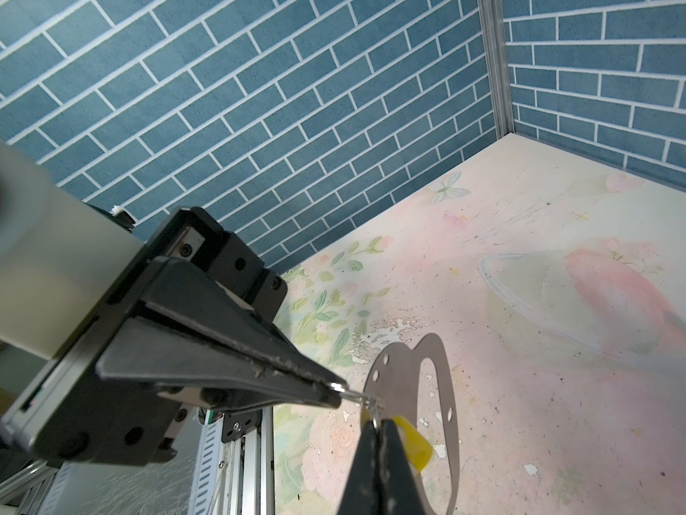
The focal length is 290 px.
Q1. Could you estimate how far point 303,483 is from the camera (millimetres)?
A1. 380mm.

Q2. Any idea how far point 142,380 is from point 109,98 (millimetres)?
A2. 665mm.

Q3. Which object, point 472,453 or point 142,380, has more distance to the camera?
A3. Point 472,453.

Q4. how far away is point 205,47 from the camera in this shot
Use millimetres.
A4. 565mm.

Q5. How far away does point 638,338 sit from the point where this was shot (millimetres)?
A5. 291mm.

